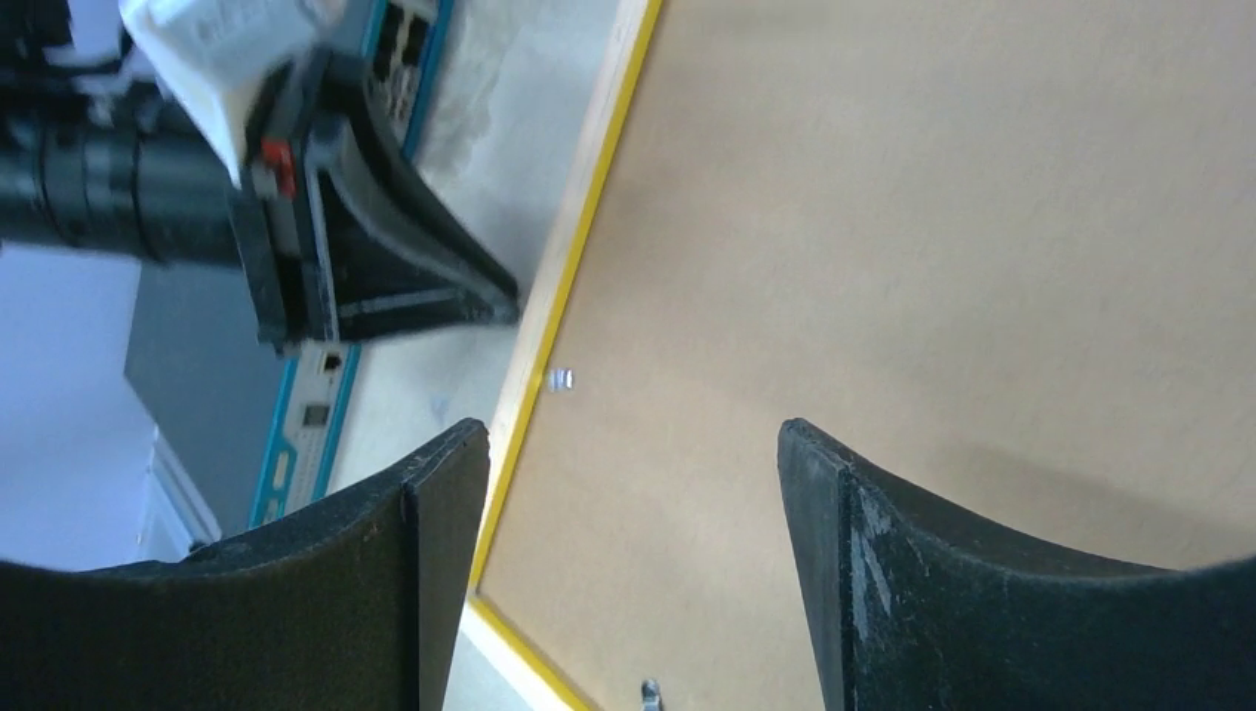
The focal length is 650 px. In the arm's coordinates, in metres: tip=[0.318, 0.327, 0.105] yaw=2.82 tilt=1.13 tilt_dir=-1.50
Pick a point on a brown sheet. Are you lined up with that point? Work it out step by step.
Brown sheet: at (922, 252)
Where the gripper would land if lowered straight down: (798, 431)
Offset right in the image ≈ 0.042 m
Offset up in the image ≈ 0.054 m
Image right, in the arm's axes = (cos(yaw), sin(yaw)) = (cos(2.82), sin(2.82)) = (-0.949, 0.316)
Image up, in the arm's axes = (-sin(yaw), cos(yaw)) = (-0.316, -0.949)
Move = offset right × image right + offset up × image up = 0.042 × (-0.949, 0.316) + 0.054 × (-0.316, -0.949) = (-0.057, -0.038) m
Target = tip + move = (0.318, 0.327) + (-0.057, -0.038) = (0.261, 0.289) m
Distance to move = √((-0.057)² + (-0.038)²) = 0.069 m
Lined up (within 0.02 m)? 0.069 ≥ 0.02, so no
